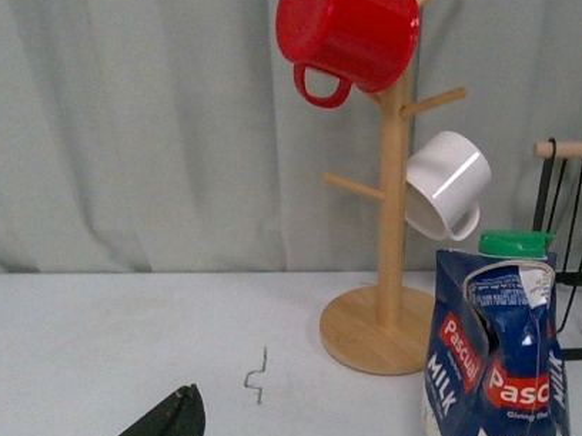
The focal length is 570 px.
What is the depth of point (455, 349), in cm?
28.6
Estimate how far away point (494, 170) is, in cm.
54.4
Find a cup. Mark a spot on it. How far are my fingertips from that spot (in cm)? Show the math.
Where the fingertips would meet: at (423, 391), depth ~ 10.2 cm
Cup: at (347, 22), depth ~ 33.6 cm
Forward = object depth - fingertip depth = 33.6 - 10.2 = 23.4 cm
Right of the fingertips ~ -2.4 cm
Down from the fingertips ~ -16.9 cm
Distance = sqrt(forward**2 + right**2 + down**2) = sqrt(23.4**2 + (-2.4)**2 + (-16.9)**2) = 29.0 cm
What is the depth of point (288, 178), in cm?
52.8
